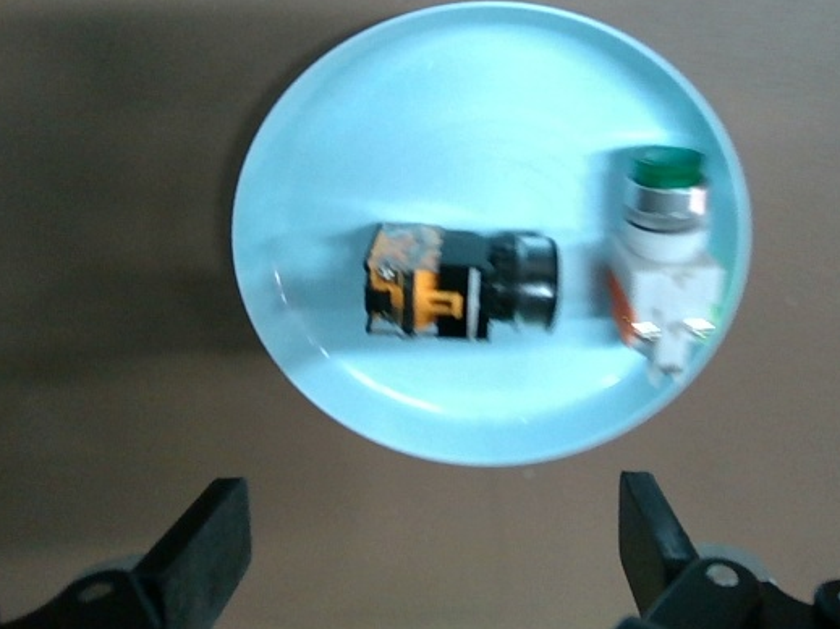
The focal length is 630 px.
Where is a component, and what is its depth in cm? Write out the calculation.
Position in the image: (442, 283)
Endpoints: (365, 277), (558, 287)
Span in the image = √((558 − 365)² + (287 − 277)²) = 193 px
Actual span ≈ 6.6 cm
Distance from the camera = focal length × actual span / span in the image = 630 × 6.6 / 193 = 21.5 cm
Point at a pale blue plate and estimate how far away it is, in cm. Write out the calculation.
Position in the image: (478, 115)
Endpoints: (233, 233), (748, 233)
Span in the image = 748 − 233 = 515 px
Actual span ≈ 18.4 cm
Distance from the camera = focal length × actual span / span in the image = 630 × 18.4 / 515 = 22.5 cm
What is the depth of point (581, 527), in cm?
31.1
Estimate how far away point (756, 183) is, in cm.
23.3
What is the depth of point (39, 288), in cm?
24.8
